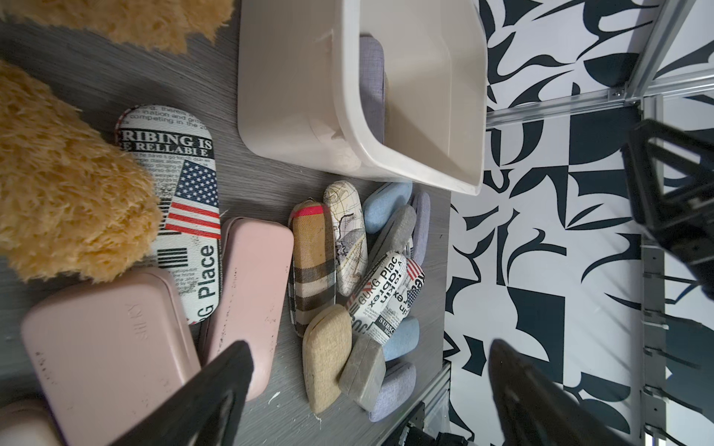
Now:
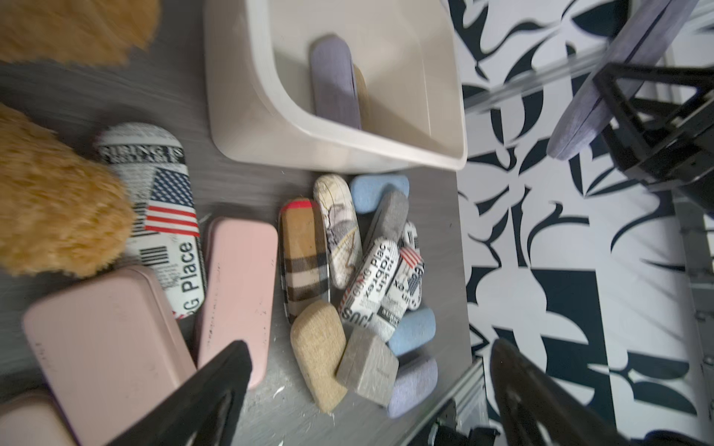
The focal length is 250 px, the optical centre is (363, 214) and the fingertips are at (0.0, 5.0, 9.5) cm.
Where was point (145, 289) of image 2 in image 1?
[165, 297]
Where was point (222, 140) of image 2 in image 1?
[249, 133]
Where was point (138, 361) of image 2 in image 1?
[151, 375]
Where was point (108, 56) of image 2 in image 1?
[170, 43]
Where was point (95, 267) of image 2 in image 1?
[116, 272]
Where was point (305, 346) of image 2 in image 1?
[318, 349]
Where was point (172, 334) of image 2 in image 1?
[186, 345]
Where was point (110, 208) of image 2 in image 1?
[141, 209]
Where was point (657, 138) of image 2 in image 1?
[669, 213]
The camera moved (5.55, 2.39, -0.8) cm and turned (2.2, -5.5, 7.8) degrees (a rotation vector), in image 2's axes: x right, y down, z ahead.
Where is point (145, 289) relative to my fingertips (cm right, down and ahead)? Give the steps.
Match in image 1: (165, 297)
Lens distortion: small
With the camera's turn undone = (165, 297) rotated by (-2.2, 5.5, -7.8) degrees = (211, 325)
Parallax in x = 211 - 145 = 66 px
Pixels from centre = 211 - 363 = -152 px
Depth = (focal length * move right - pixels from centre * move ahead) / parallax = (250 * 5.55 - (-152) * (-0.8)) / 66 = (1387.5 - 121.6) / 66 = 1265.9 / 66 = 19.2 cm
Right of the camera ~ -16.9 cm
Down from the camera ~ 5.4 cm
Offset = (right, down, depth) - fingertips = (-16.9, 5.4, 19.2) - (0.0, 5.0, 9.5) = (-16.9, 0.4, 9.7) cm
Is that point where the fingertips would close? no
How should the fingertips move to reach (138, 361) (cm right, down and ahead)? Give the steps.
Match in image 1: (151, 375)
Lens distortion: small
With the camera's turn undone = (151, 375) rotated by (-2.2, 5.5, -7.8) degrees = (207, 402)
Parallax in x = 207 - 138 = 69 px
Pixels from centre = 207 - 363 = -156 px
Depth = (focal length * move right - pixels from centre * move ahead) / parallax = (250 * 5.55 - (-156) * (-0.8)) / 69 = (1387.5 - 124.8) / 69 = 1262.7 / 69 = 18.3 cm
Right of the camera ~ -16.6 cm
Down from the camera ~ 10.1 cm
Offset = (right, down, depth) - fingertips = (-16.6, 10.1, 18.3) - (0.0, 5.0, 9.5) = (-16.6, 5.1, 8.8) cm
Is that point where the fingertips would close? no
